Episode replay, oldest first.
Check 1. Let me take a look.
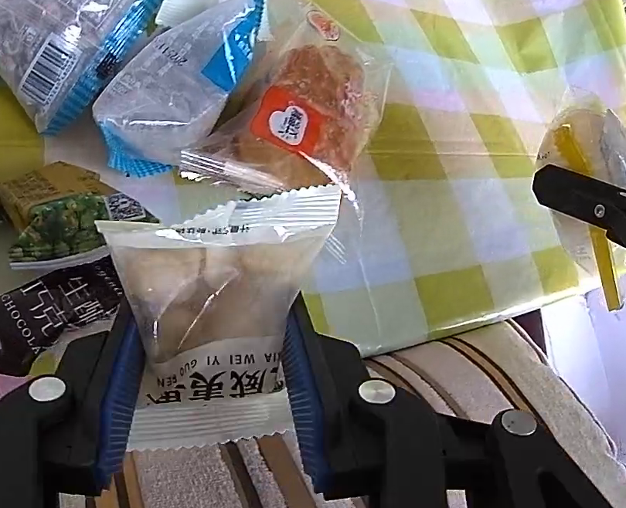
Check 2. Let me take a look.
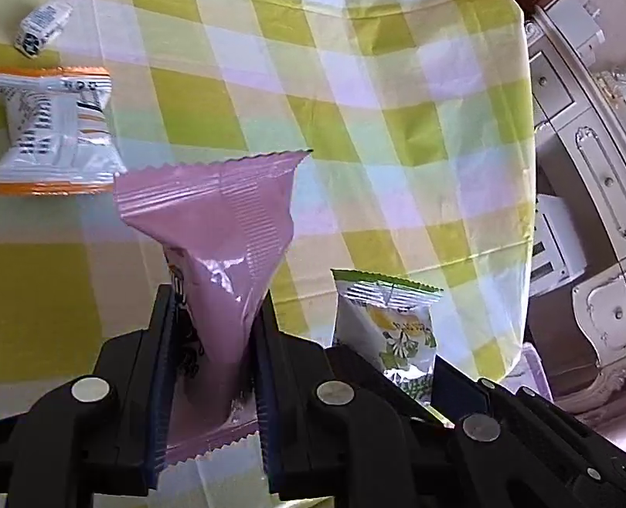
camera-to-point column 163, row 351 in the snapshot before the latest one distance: 10 centimetres.
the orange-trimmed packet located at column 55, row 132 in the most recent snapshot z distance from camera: 16 centimetres.
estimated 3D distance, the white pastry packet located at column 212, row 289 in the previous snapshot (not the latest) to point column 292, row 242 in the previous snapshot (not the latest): 2 centimetres.
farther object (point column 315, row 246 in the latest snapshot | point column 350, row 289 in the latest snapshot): Point column 315, row 246 in the latest snapshot.
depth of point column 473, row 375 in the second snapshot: 36 centimetres.
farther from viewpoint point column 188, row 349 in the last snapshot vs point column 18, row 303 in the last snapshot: Point column 18, row 303 in the last snapshot.
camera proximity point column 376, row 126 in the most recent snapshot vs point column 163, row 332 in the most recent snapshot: Point column 163, row 332 in the most recent snapshot.
